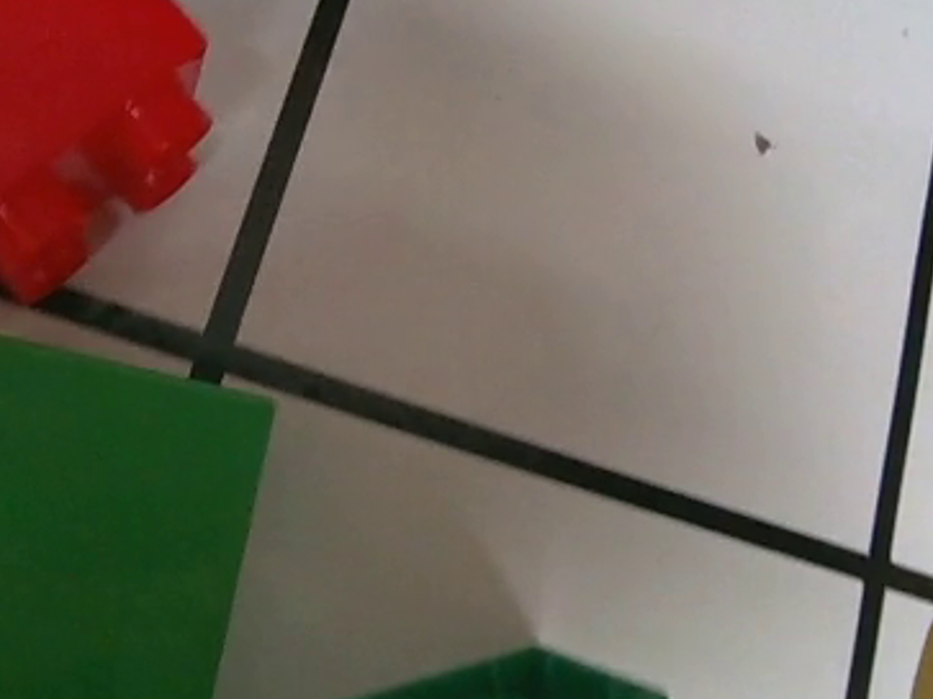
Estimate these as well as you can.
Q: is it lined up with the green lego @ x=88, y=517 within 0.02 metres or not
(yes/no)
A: no
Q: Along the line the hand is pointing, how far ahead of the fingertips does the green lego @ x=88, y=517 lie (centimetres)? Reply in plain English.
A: The gripper's remaining advance to be level with the green lego @ x=88, y=517 is 1.3 centimetres.
